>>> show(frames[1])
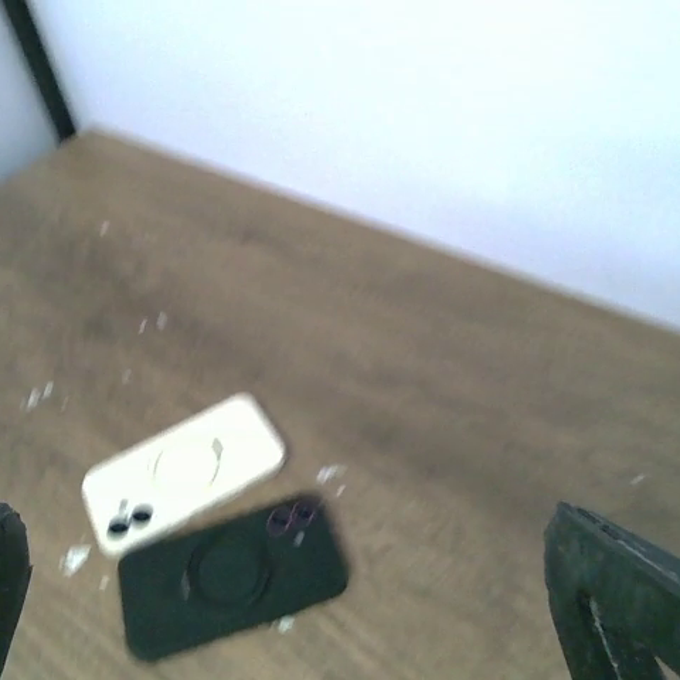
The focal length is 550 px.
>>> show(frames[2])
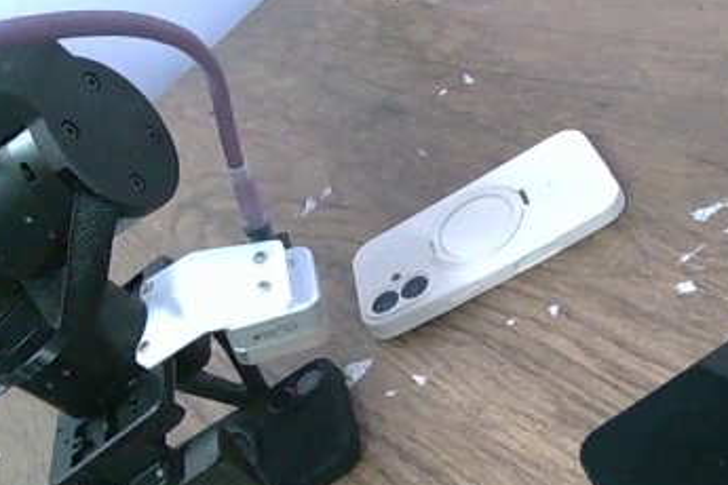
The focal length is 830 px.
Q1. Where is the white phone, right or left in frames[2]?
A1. right

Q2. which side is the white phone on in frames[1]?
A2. left

